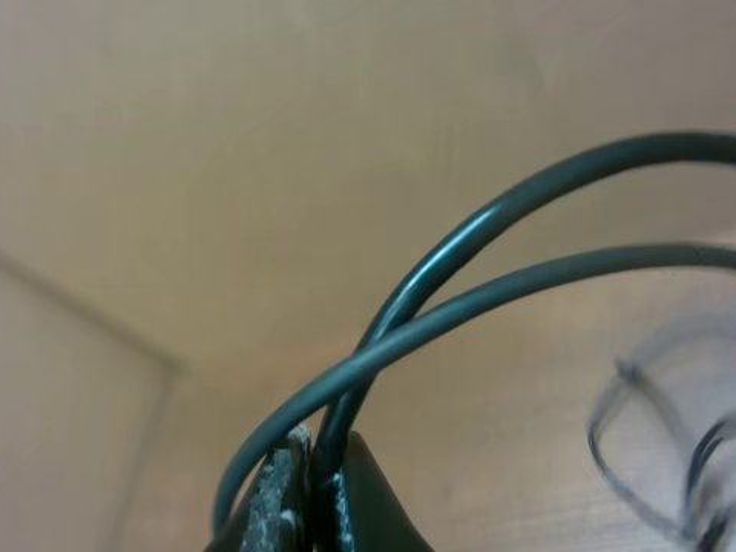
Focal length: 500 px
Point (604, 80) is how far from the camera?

Somewhere near 44 cm.

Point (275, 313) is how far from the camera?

Somewhere near 79 cm.

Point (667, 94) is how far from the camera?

Somewhere near 44 cm.

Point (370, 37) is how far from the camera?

Somewhere near 42 cm.

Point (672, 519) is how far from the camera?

Somewhere near 44 cm.

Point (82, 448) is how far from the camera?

Somewhere near 87 cm.

